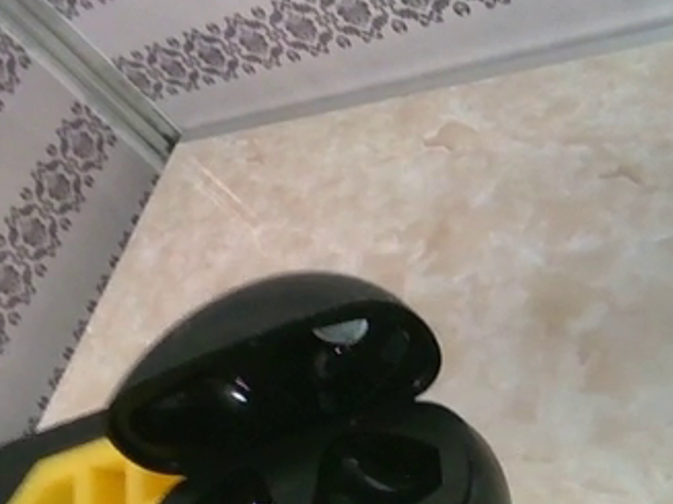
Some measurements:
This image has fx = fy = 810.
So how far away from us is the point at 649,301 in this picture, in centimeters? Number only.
48.0

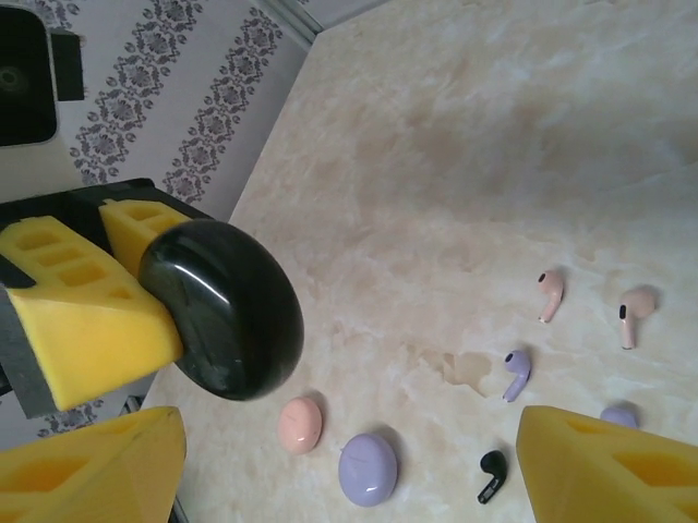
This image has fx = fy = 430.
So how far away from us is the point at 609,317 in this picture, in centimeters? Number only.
24.8

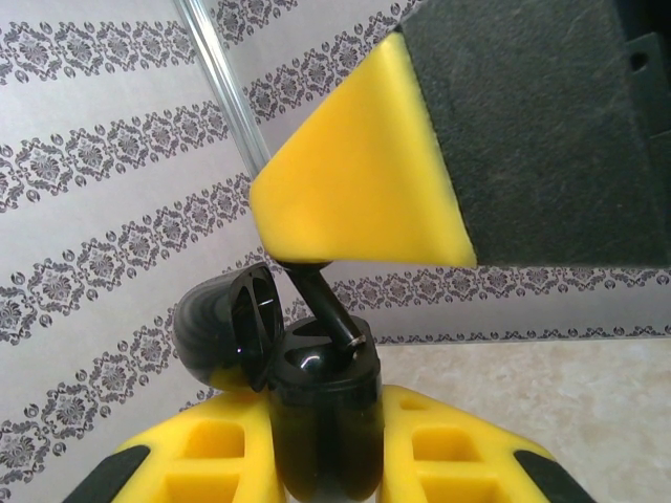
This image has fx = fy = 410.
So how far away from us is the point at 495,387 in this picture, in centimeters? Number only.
54.7

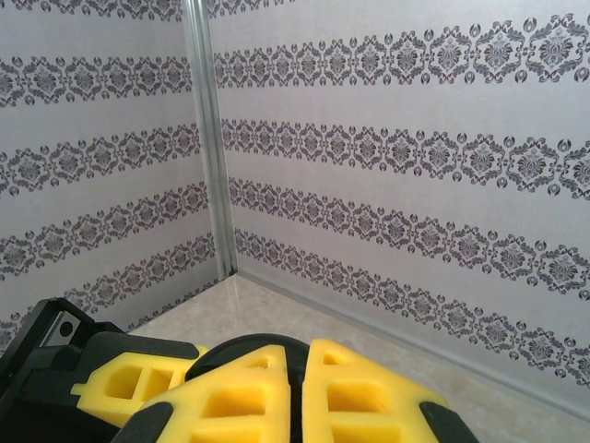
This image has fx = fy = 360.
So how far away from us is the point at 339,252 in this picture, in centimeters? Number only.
72.5

